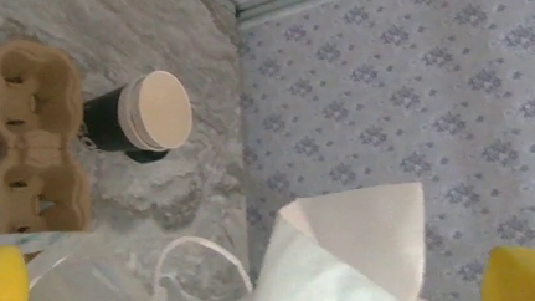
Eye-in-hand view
the brown carrier near column 30, row 133 distance from viewpoint	47.7 centimetres.
the brown carrier near column 30, row 133 side relative to gripper (left/right)	Left.
